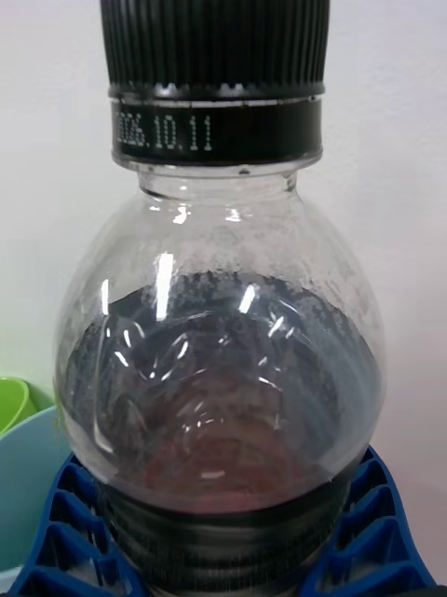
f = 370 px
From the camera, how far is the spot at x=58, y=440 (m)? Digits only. 0.362
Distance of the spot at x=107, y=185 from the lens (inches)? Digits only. 9.4
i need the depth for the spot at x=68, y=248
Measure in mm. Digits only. 283
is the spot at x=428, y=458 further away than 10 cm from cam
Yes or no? Yes.
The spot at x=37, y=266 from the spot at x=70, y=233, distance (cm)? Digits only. 6.0
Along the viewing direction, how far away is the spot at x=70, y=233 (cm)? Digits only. 27.4
